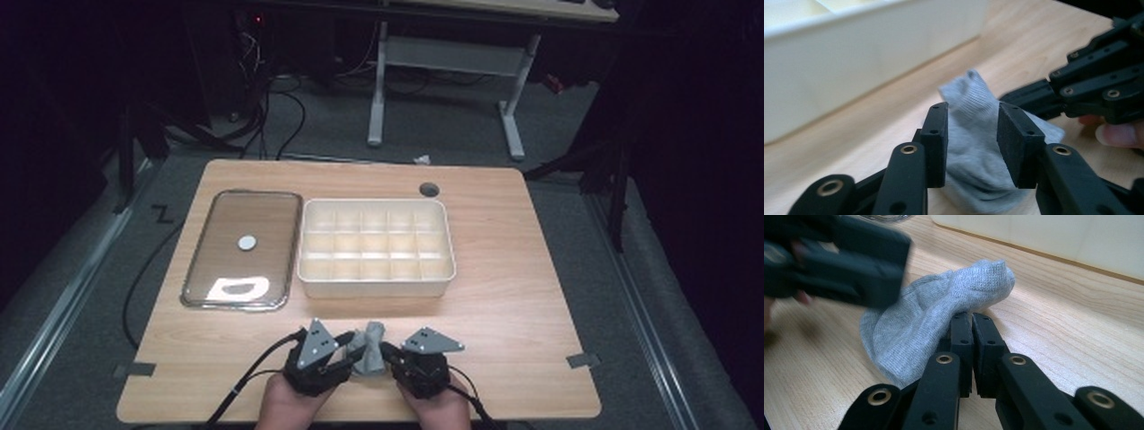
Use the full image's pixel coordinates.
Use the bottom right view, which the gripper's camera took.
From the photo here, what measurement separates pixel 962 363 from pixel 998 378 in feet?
0.047

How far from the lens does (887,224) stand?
0.803 ft

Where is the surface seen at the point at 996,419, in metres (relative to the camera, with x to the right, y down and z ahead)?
(0.022, 0.050, 0.100)

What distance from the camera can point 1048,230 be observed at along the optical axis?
14.6 cm

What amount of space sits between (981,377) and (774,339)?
178 millimetres

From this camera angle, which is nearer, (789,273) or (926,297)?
(789,273)

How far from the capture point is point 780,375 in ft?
0.449

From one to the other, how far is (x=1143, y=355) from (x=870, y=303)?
0.484 feet

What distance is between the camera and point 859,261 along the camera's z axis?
8.3cm

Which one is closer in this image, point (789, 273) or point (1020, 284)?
point (789, 273)

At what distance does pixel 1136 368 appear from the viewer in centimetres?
10.5

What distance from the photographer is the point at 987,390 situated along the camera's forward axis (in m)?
0.074

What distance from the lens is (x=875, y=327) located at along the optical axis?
98 mm

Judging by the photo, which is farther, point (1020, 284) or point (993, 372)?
point (1020, 284)

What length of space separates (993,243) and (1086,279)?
0.086 meters

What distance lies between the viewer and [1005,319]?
13.6cm

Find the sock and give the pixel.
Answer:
(934, 309)

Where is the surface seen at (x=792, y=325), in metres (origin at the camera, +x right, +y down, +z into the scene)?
(-0.137, 0.003, 0.165)
